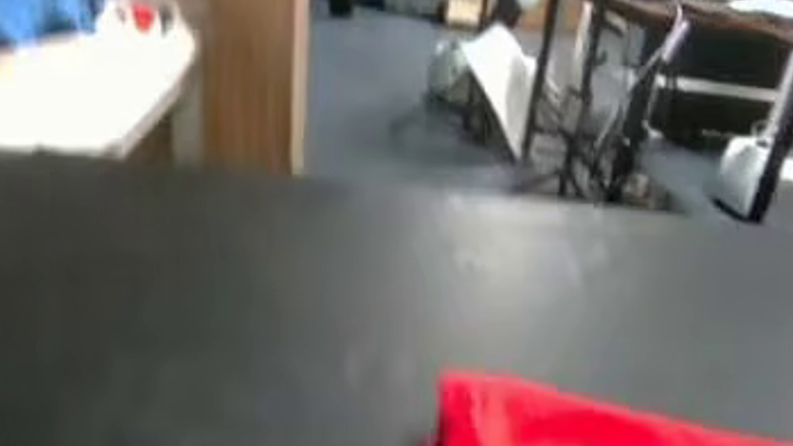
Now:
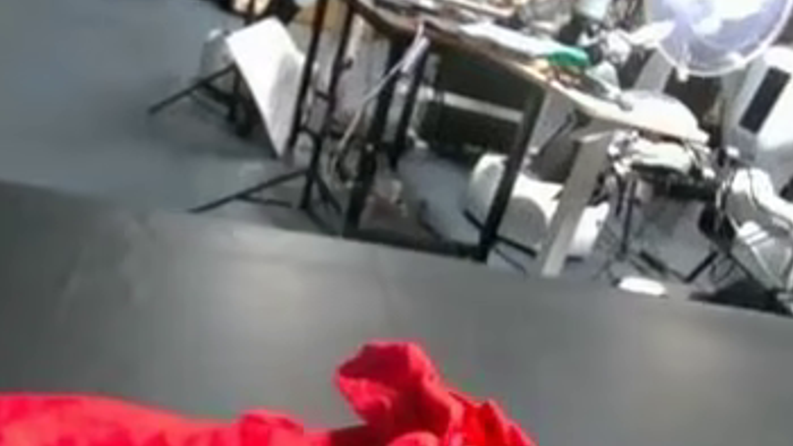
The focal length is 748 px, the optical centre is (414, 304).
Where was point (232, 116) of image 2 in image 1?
[467, 126]
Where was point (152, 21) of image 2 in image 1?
[377, 44]
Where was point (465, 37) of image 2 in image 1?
[733, 14]
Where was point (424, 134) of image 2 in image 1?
[656, 124]
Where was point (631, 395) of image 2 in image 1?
out of view
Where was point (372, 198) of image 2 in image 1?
[624, 193]
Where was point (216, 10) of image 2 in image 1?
[434, 26]
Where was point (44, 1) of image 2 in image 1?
hidden
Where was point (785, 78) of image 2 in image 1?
out of view
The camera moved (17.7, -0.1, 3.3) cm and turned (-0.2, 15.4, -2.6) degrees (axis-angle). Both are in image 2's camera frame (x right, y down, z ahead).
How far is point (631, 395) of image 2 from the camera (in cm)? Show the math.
Match in image 1: out of view, so can't triangulate
Depth ≈ 49.7 cm
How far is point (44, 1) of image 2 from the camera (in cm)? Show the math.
Match in image 1: hidden, so can't triangulate
Depth ≈ 418.9 cm
